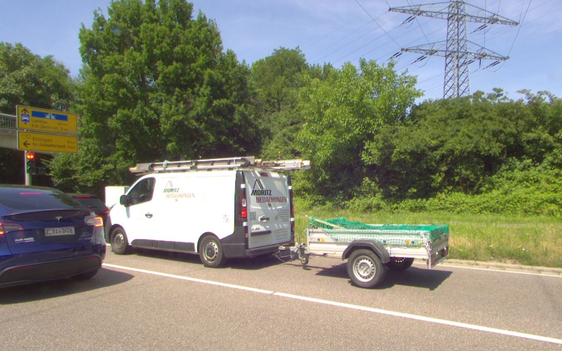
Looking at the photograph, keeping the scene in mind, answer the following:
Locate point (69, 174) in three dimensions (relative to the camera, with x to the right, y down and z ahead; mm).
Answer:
(-17000, -60, 32234)

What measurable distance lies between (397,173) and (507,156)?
223 inches

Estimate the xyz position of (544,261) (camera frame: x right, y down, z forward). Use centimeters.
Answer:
(524, 163, 722)

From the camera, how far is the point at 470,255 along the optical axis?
26.1 ft

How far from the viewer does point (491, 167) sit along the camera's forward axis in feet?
60.5

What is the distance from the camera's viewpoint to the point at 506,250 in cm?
778

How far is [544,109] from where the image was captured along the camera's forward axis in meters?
16.8

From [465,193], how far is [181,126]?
16.3 metres

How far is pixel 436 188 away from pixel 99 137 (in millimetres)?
22045

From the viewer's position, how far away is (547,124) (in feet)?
55.6

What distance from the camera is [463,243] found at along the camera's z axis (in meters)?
8.38

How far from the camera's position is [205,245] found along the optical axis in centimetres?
785

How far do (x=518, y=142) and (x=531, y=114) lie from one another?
1636 millimetres

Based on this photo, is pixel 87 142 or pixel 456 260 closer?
pixel 456 260

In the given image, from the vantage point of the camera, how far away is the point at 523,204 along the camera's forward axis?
14539mm

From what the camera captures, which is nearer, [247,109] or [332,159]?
[332,159]

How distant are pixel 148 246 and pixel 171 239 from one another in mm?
848

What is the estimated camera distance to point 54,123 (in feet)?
75.6

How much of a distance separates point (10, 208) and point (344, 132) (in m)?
14.9

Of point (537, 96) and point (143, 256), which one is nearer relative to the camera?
point (143, 256)

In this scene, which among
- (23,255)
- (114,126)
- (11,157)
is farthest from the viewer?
(11,157)

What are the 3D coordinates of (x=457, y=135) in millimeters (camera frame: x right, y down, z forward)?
(8570, -1876, 18054)

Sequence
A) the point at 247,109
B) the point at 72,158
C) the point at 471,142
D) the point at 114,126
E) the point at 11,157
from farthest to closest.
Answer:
the point at 11,157, the point at 72,158, the point at 247,109, the point at 114,126, the point at 471,142
